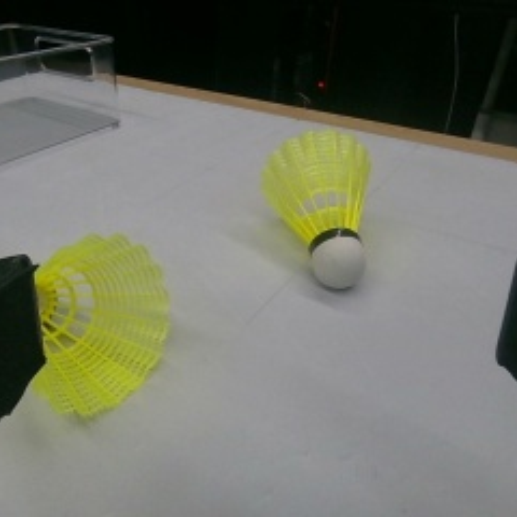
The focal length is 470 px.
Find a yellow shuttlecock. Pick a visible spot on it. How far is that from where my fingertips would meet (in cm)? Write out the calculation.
Where the fingertips would meet: at (266, 286), depth ≈ 11.2 cm
Yellow shuttlecock: at (317, 166), depth ≈ 25.0 cm
Forward = object depth − fingertip depth = 25.0 − 11.2 = 13.8 cm
Right of the fingertips ≈ 3.8 cm
Down from the fingertips ≈ -5.5 cm
Distance = √(forward² + right² + down²) = √(13.8² + 3.8² + (-5.5)²) = 15.3 cm
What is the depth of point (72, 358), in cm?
19.2
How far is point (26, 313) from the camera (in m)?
0.081
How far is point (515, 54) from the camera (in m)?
1.373
